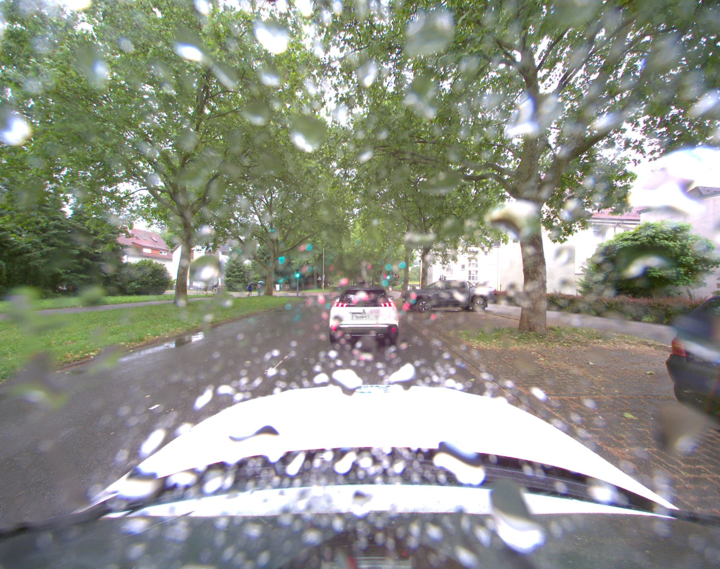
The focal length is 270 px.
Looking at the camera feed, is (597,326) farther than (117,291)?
No

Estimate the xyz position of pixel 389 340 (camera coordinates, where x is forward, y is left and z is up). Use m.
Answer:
(6.50, -0.58, -1.37)

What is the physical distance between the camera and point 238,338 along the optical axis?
297 inches

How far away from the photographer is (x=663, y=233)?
471 inches

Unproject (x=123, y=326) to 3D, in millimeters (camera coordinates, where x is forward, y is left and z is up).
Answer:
(8127, 7298, -1301)

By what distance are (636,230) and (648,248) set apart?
1.41 meters

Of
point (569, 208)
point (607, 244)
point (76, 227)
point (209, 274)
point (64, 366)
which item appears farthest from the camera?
point (209, 274)

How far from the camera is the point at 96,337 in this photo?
6.64 m

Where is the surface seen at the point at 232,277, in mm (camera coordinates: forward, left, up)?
(48709, 23876, 947)

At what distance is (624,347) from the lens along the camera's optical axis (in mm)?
6042

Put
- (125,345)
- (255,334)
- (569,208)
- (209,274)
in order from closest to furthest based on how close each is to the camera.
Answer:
1. (125,345)
2. (255,334)
3. (569,208)
4. (209,274)

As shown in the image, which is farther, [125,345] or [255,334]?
[255,334]

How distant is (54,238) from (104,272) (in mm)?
4232

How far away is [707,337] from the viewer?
9.43 feet

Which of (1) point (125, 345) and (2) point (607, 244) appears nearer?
(1) point (125, 345)

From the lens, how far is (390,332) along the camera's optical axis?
648 centimetres

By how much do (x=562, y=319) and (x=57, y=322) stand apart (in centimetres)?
1813

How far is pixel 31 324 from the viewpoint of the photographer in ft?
26.1

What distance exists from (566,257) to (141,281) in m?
40.7

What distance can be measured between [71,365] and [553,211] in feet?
45.3

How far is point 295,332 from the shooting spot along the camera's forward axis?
8541 millimetres

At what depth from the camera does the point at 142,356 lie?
6940 millimetres

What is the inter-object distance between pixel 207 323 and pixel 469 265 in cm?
5470
